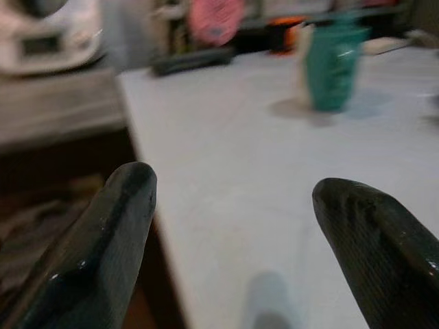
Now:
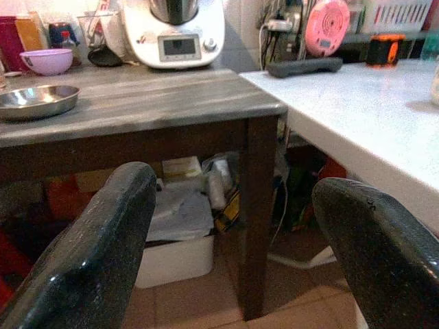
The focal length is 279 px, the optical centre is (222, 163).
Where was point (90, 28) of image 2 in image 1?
out of view
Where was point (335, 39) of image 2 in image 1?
[228, 25]
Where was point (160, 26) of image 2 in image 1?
[17, 21]
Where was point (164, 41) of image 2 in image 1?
[23, 40]
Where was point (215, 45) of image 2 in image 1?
[88, 41]
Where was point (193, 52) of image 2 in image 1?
[60, 51]
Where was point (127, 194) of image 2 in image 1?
on the gripper
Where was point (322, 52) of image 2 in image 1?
[212, 42]
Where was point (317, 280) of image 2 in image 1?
hidden
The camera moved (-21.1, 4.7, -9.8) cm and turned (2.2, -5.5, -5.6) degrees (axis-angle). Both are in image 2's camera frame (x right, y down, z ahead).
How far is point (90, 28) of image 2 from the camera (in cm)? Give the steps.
In image 1: out of view, so can't triangulate
Depth ~ 92.3 cm
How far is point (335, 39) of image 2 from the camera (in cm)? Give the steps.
In image 1: (228, 25)
Lens distortion: small
Without the rotation = (228, 25) rotated by (-2.2, 5.5, 5.6) degrees = (267, 39)
Parallax in x = 267 - 335 = -68 px
Pixels from centre = 267 - 222 = 45 px
Depth = (focal length * move right - pixels from centre * move ahead) / parallax = (279 * (-21.1) - 45 * (-9.8)) / (-68) = (-5886.9 - (-441)) / (-68) = -5445.9 / (-68) = 80.1 cm
